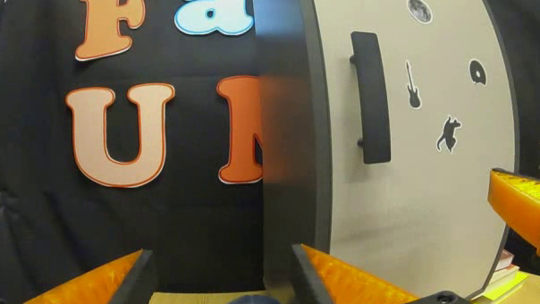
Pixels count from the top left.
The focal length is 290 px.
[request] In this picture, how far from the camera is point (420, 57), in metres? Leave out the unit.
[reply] 0.299
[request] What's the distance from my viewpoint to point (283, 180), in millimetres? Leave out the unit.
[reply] 441
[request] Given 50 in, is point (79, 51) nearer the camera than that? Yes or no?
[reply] yes
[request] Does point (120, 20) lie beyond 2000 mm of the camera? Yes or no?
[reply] no
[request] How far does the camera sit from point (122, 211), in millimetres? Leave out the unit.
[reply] 695
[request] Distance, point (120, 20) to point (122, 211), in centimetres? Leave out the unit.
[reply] 64.0
